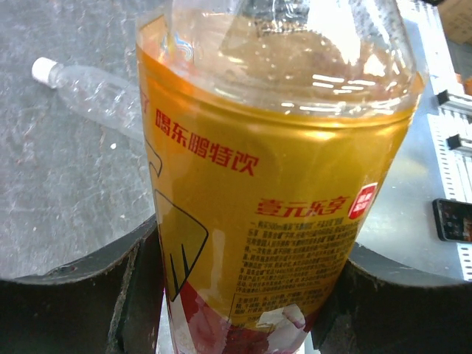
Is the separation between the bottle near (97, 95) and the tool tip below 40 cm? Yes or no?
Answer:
yes
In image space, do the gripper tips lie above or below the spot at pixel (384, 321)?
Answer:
above
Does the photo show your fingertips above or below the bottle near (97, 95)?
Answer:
below
